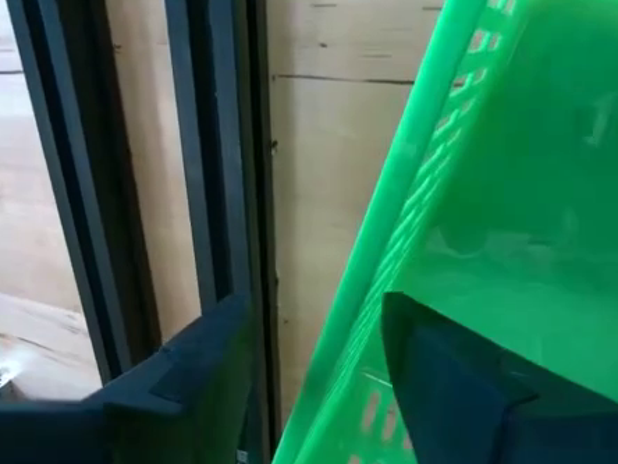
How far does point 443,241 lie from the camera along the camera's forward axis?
13.4 cm

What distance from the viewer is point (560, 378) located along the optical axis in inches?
2.67

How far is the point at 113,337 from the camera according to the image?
18.4 cm

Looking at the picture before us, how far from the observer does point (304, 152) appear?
0.460 ft

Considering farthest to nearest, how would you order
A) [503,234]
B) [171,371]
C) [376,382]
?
[376,382], [503,234], [171,371]

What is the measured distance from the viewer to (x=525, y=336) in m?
0.136

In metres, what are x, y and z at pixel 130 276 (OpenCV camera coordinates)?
(-0.070, 0.017, 0.173)

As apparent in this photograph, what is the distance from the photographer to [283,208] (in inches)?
5.88

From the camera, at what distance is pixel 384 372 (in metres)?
0.156

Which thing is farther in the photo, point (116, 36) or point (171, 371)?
point (116, 36)

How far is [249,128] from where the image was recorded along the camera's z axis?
13.0 cm

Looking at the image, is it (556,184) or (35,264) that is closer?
(556,184)

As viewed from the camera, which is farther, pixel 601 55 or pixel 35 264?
pixel 35 264

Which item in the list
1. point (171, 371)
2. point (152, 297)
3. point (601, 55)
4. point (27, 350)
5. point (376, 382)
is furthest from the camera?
point (27, 350)

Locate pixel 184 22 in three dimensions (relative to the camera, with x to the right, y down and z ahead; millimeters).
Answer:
(-33, -56, 119)

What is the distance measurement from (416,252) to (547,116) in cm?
5.0

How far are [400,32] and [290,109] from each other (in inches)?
1.46

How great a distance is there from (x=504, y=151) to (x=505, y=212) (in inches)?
0.67

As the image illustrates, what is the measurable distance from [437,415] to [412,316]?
19 mm

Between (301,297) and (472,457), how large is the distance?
9.7cm

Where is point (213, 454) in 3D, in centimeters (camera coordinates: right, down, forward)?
(-1.4, 3.3, 6.6)

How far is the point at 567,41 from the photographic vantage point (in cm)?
10.7

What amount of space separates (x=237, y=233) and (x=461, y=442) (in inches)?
3.56
